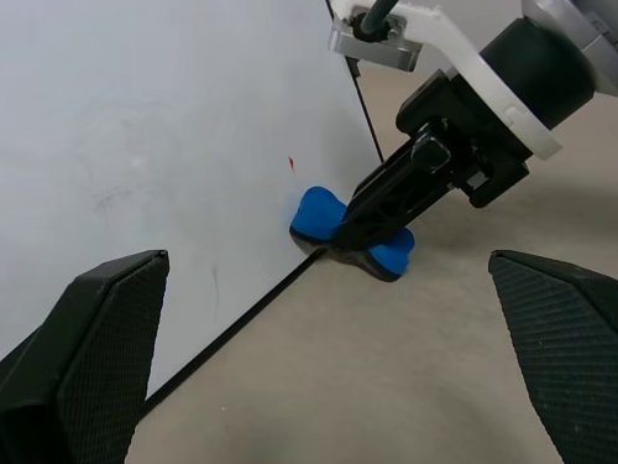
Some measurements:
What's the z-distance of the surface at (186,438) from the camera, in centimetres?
Roughly 17.1 cm.
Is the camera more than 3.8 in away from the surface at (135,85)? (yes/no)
yes
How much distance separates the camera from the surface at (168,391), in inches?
That's 7.4 in.
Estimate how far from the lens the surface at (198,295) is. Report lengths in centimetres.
Around 20.4 cm.
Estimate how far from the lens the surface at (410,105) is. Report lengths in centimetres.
I'd say 22.7 cm.
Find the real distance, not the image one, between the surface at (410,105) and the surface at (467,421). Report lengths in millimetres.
My estimate is 136 mm.
